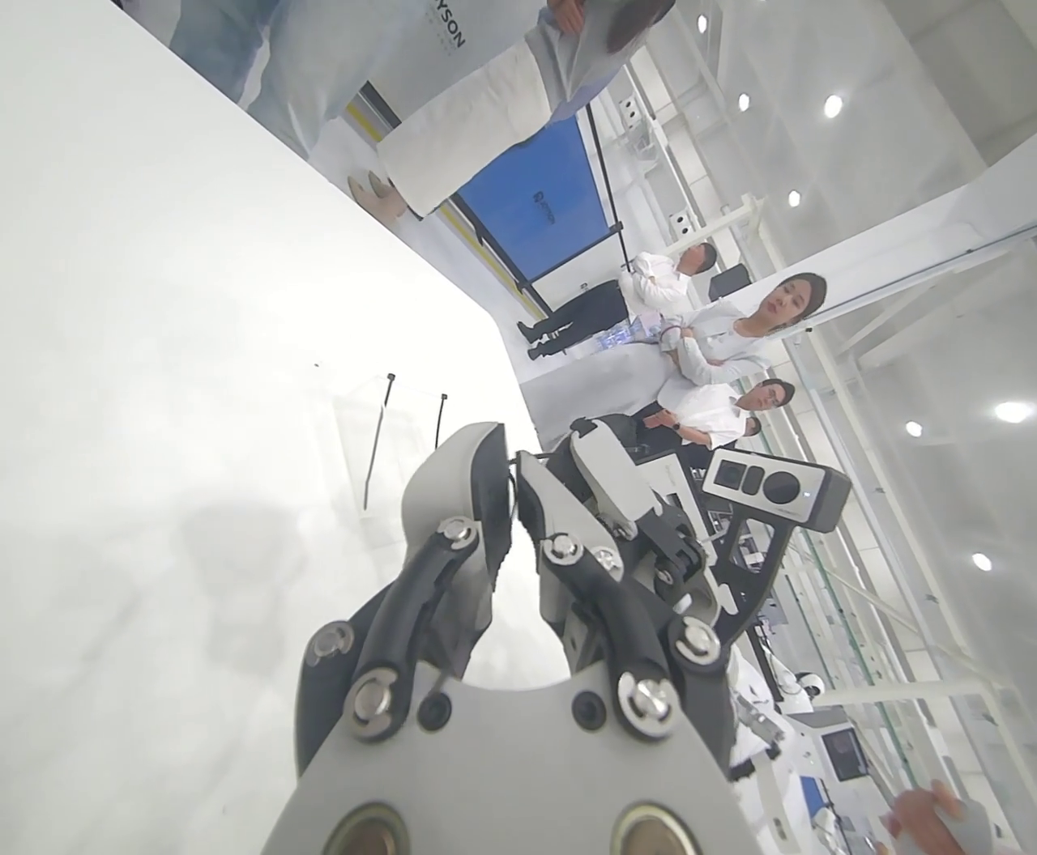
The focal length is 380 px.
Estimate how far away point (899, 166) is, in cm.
222.3
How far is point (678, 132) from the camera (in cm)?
380.1
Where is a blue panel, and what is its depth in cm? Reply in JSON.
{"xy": [533, 202], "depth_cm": 248.1}
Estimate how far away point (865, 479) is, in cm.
334.5
